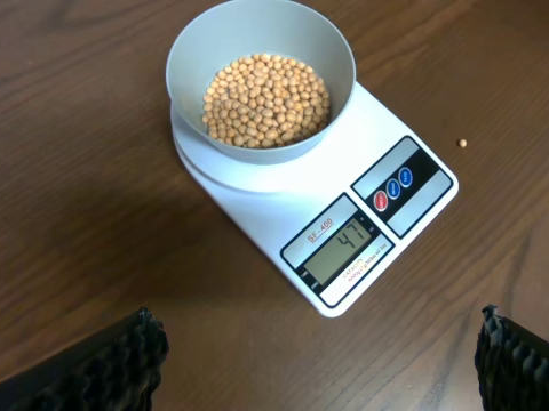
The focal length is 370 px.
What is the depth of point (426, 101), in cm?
34.0
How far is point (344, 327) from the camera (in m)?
0.269
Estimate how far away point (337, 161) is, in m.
0.287
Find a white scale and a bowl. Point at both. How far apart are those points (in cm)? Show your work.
White scale: pixel (333, 209), depth ≈ 27.6 cm
Bowl: pixel (246, 27), depth ≈ 27.2 cm
Offset across the image ≈ 14.8 cm
Depth offset = 27.6 − 27.2 = 0.4 cm
Distance = √(offset across the image² + depth offset²) = √(14.8² + 0.4²) = 14.8 cm
